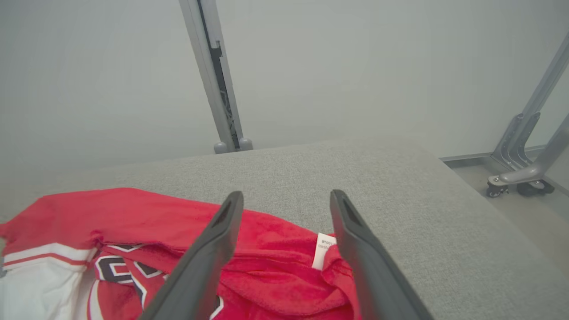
Q: How far is the surface at <280, 272> from where the picture was taken, in centimeters? Roughly is fine.
A: 18 centimetres
Q: For my depth test, please say which of the surface at <106, 53> and the surface at <145, 111> is the farther object.
A: the surface at <145, 111>
Q: depth from camera for the surface at <296, 42>
Give it in centimeters. Roughly is fine.
A: 52 centimetres
Q: depth from camera for the surface at <400, 189>
Give it in centimeters. Roughly is fine.
A: 28 centimetres
Q: In three-dimensional space, how far apart are the surface at <145, 111> and the surface at <296, 42>, in centimeters? Roughly is fine.
A: 43 centimetres
Q: How far apart are the surface at <240, 27> and the surface at <280, 272> in real space, point to point, in centimeters? Roughly is fine.
A: 53 centimetres
Q: Determine whether the surface at <240, 27> is located at a distance greater than 40 centimetres from the camera. Return a boolean.
A: true
